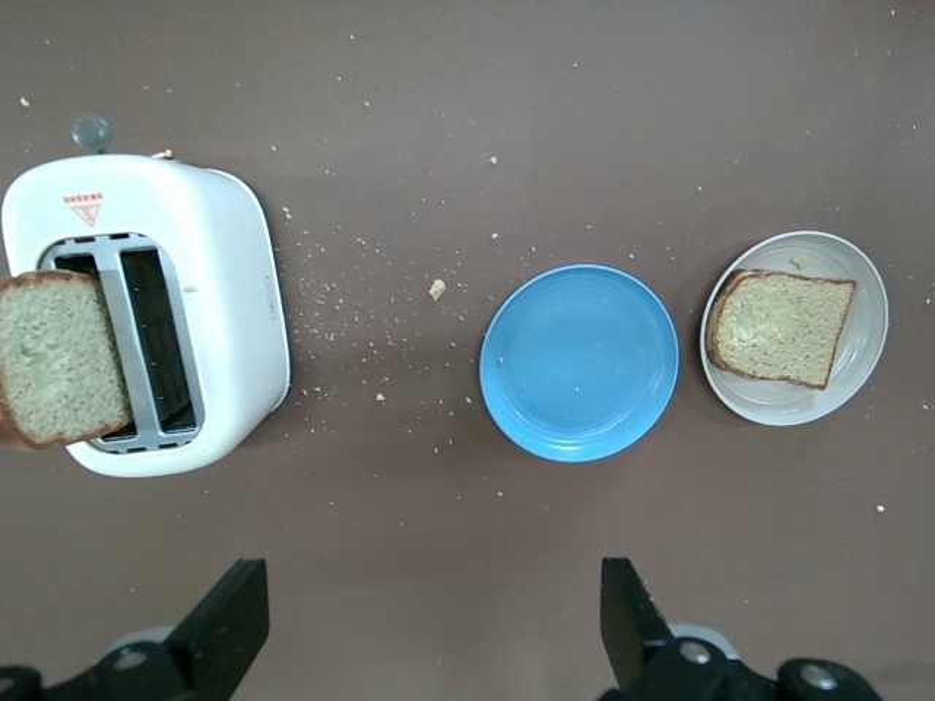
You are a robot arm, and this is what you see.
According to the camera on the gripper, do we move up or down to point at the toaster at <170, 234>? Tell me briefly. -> Up in the wrist-cam view.
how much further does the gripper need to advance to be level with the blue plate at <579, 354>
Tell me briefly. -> 40.9 cm more.
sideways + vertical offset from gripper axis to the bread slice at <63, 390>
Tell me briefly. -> Move 23.9 cm left and 2.6 cm up to align with the bread slice at <63, 390>.
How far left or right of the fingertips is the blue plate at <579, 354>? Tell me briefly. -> Roughly 11.7 cm right for the blue plate at <579, 354>.
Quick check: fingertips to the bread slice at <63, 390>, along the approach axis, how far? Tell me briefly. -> 17.9 cm in the pointing direction.
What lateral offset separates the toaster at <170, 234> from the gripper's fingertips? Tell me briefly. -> Something like 18.8 cm left.
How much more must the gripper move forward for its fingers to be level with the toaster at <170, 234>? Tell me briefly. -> Close to 21.4 cm.
